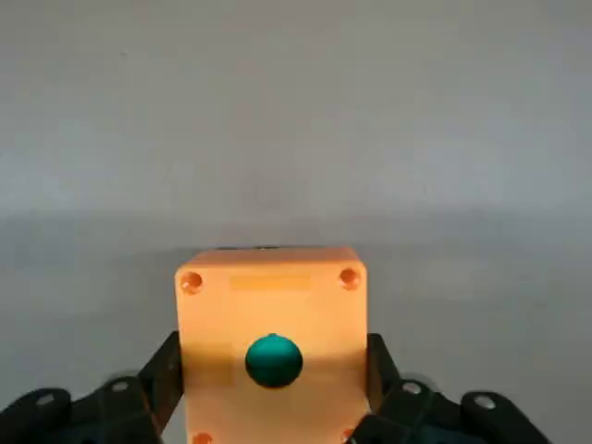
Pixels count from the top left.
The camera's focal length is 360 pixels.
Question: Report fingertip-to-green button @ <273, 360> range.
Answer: ~1.6 cm

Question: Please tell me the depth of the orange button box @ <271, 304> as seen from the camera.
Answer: ~13.7 cm

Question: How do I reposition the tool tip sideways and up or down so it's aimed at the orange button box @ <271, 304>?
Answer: Left 0.1 cm, up 2.3 cm

